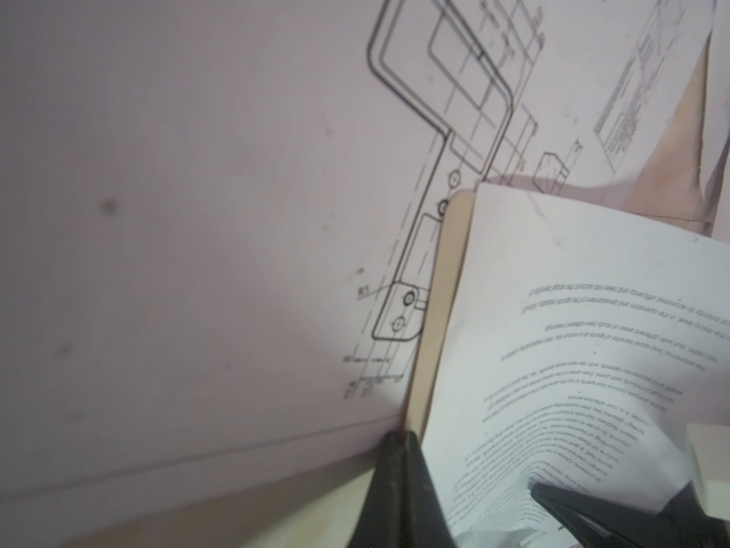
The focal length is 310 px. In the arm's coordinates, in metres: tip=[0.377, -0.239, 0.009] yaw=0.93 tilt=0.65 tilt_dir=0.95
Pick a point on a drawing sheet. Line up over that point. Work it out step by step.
Drawing sheet: at (445, 118)
Going straight down, the gripper lands at: (397, 451)
Gap right in the picture ~ 0.011 m
Gap up in the picture ~ 0.086 m
Picture right, in the arm's axes = (cos(yaw), sin(yaw)) = (cos(0.93), sin(0.93)) = (0.598, 0.802)
Picture up, in the arm's axes = (-sin(yaw), cos(yaw)) = (-0.802, 0.598)
Move = gap right * picture right + gap up * picture up = 0.011 * (0.598, 0.802) + 0.086 * (-0.802, 0.598) = (-0.062, 0.060) m
Goal = tip + move = (0.377, -0.239) + (-0.062, 0.060) = (0.315, -0.179) m
Length of the move = sqrt((-0.062)**2 + 0.060**2) = 0.086 m
Lined up before moving (within 0.02 m)? 0.086 >= 0.02, so no
